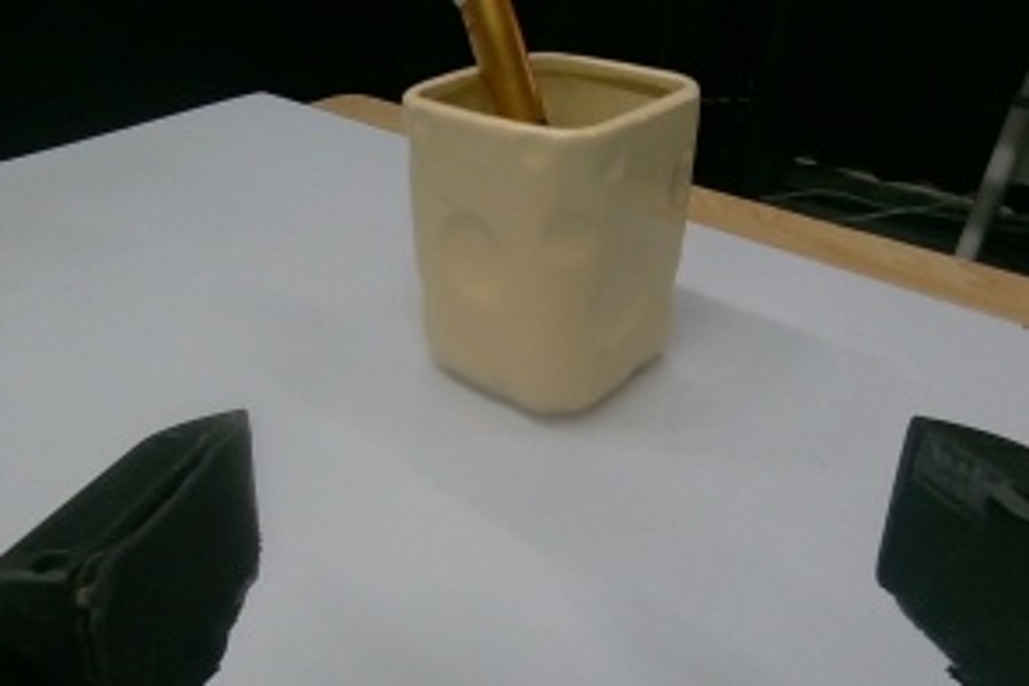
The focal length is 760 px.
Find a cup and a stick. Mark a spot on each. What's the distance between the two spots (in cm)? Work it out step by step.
Cup: at (554, 225), depth ≈ 23.6 cm
Stick: at (502, 57), depth ≈ 26.6 cm
Offset in the image plane ≈ 6.9 cm
Depth offset = 26.6 - 23.6 = 3.0 cm
Distance = sqrt(offset in the image plane^2 + depth offset^2) = sqrt(6.9^2 + 3.0^2) = 7.5 cm
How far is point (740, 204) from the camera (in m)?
0.503
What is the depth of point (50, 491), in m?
0.268
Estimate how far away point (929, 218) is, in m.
1.865
